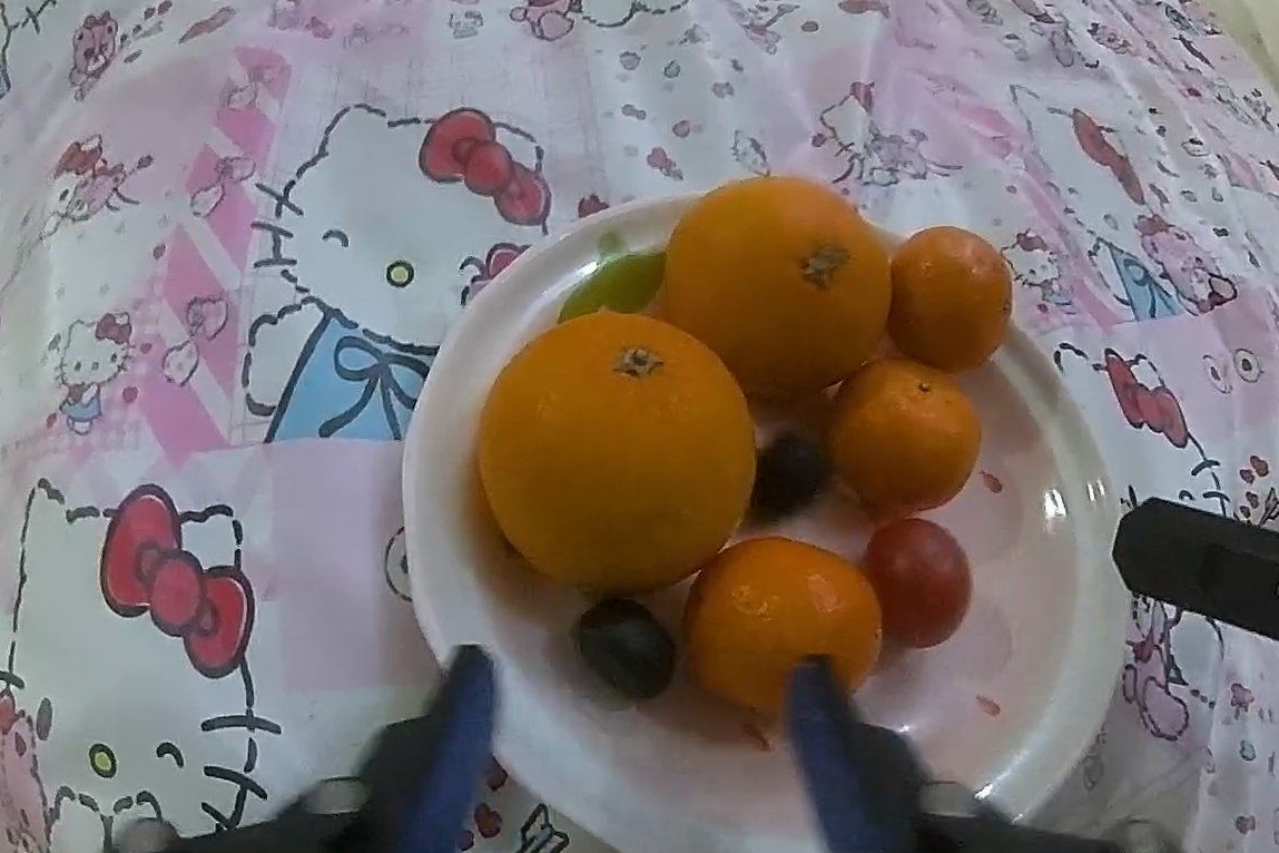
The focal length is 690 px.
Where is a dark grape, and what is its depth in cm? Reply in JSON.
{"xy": [620, 640], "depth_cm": 14.5}
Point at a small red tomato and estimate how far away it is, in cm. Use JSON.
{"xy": [916, 569], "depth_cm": 15.6}
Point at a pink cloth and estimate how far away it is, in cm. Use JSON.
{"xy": [286, 82], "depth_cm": 19.5}
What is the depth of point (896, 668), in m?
0.17
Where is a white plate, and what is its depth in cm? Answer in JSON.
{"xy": [1003, 711], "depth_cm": 15.6}
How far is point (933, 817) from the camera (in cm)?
7.1
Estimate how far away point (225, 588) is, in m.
0.14
